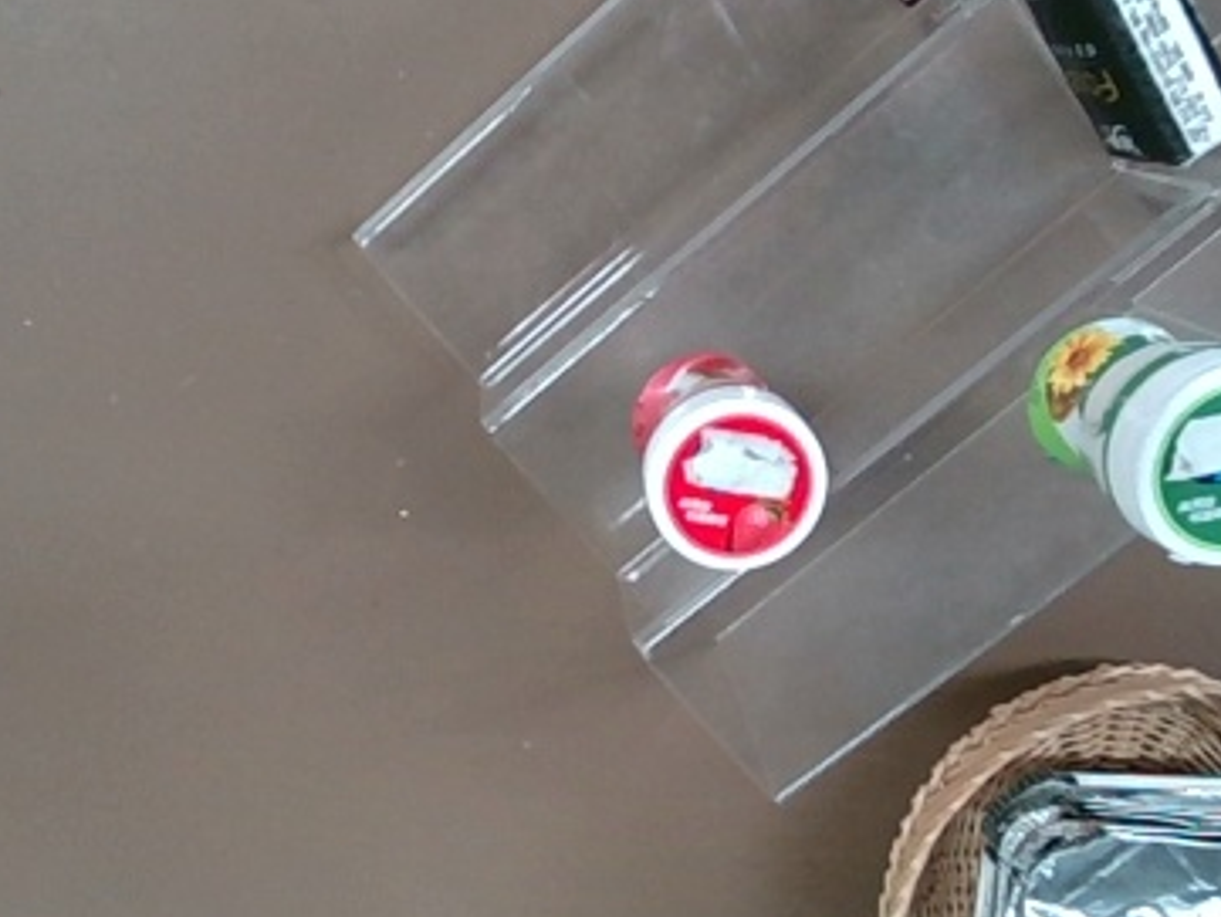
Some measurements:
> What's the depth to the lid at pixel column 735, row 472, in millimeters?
From the viewpoint of this photo, the lid at pixel column 735, row 472 is 389 millimeters away.
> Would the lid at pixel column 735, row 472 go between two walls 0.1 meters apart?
yes
